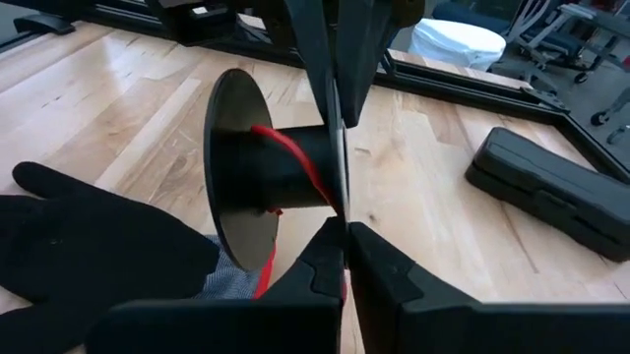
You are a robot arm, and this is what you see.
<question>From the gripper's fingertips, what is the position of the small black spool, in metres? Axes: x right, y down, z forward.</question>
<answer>(-0.031, -0.017, 0.008)</answer>
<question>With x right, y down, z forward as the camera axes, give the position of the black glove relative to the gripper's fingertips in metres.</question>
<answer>(-0.138, 0.025, 0.077)</answer>
